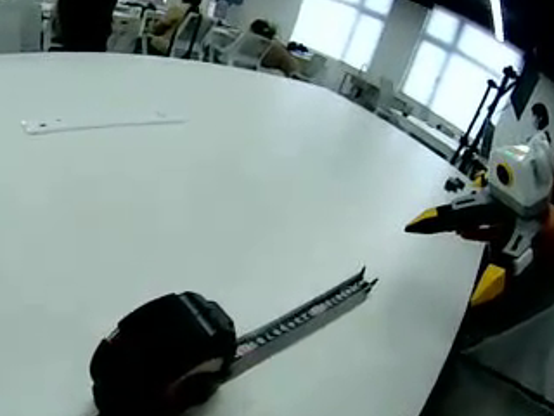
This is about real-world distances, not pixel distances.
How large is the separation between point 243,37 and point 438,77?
314.9cm

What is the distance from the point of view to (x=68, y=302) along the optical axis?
241 mm

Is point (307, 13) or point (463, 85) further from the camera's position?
point (307, 13)

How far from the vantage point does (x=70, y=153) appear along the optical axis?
16.69 inches

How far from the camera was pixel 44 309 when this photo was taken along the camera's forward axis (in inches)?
8.89

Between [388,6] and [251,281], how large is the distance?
614.0 cm

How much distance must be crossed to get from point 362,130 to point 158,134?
2.969 ft

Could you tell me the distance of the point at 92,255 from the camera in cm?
29.5

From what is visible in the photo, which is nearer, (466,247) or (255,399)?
(255,399)

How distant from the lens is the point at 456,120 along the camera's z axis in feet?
16.187

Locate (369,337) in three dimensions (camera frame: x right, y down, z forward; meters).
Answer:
(0.100, 0.129, 0.357)

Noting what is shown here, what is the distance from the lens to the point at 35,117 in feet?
1.581

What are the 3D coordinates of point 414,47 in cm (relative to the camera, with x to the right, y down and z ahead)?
(222.9, -248.1, 505.4)

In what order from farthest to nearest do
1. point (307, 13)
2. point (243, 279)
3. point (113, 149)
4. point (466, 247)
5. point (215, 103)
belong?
1. point (307, 13)
2. point (215, 103)
3. point (466, 247)
4. point (113, 149)
5. point (243, 279)

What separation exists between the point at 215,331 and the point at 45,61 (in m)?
0.924

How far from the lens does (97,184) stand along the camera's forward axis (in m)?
0.390

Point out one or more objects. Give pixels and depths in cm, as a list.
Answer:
- tape measure (163, 361): 15.9 cm

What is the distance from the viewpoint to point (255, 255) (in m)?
0.394
